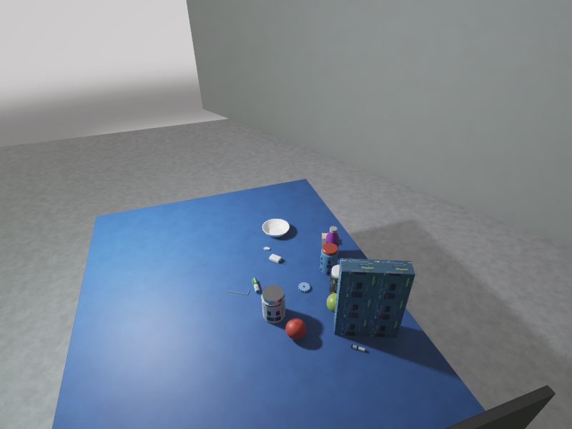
What's the as-the-crow-flies distance from the box at [372, 297] to the bowl at [275, 227]? No need to be exact.
The actual distance between the box at [372, 297] and the bowl at [275, 227] is close to 69 cm.
What's the as-the-crow-flies distance from the jar at [328, 257] to pixel [69, 331]? No need to be exact.
The actual distance between the jar at [328, 257] and pixel [69, 331] is close to 194 cm.
What's the as-the-crow-flies distance from pixel [272, 302] to pixel [397, 284]? No need to be exact.
The actual distance between pixel [272, 302] and pixel [397, 284] is close to 40 cm.
What's the as-the-crow-flies distance from pixel [272, 294] to pixel [298, 204]? No need to be exact.
The actual distance between pixel [272, 294] and pixel [298, 204] is close to 72 cm.
What's the as-the-crow-flies distance from pixel [161, 424] to pixel [385, 310]? No need to be exact.
The actual distance between pixel [161, 424] and pixel [385, 310] is close to 71 cm.
54 cm: is pixel [272, 294] farther than that from the camera? Write 1 for yes and 0 for no.
1
